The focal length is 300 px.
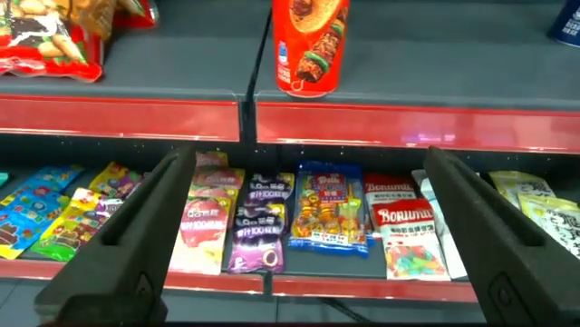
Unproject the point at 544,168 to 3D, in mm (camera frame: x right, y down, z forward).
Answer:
(640, -9, 750)

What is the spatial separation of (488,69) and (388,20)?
0.544 feet

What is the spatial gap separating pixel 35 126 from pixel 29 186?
0.538 meters

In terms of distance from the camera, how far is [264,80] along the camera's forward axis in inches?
12.33

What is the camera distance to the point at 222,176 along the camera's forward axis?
72.7 cm

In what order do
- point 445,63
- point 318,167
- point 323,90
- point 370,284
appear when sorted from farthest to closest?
point 318,167, point 370,284, point 445,63, point 323,90

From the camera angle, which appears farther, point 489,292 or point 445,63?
point 445,63

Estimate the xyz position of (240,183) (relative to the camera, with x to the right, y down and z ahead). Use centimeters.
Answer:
(-11.9, 2.8, 71.6)

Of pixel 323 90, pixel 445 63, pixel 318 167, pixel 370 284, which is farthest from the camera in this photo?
pixel 318 167

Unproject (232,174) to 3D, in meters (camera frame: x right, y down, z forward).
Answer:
(-0.143, 0.009, 0.736)

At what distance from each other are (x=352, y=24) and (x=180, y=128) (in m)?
0.286

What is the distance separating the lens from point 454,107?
0.947ft

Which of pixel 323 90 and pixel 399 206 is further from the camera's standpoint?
pixel 399 206

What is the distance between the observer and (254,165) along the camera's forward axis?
29.94 inches

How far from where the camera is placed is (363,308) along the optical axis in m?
0.913

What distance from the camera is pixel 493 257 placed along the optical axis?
8.8 centimetres

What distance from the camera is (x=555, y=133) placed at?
0.950ft

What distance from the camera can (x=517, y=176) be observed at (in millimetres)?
748

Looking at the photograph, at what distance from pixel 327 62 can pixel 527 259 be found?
0.229m

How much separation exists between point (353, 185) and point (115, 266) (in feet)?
2.144

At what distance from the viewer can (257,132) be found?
29.7 cm

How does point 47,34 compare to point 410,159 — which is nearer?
point 47,34

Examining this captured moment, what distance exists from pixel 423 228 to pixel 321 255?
219 millimetres
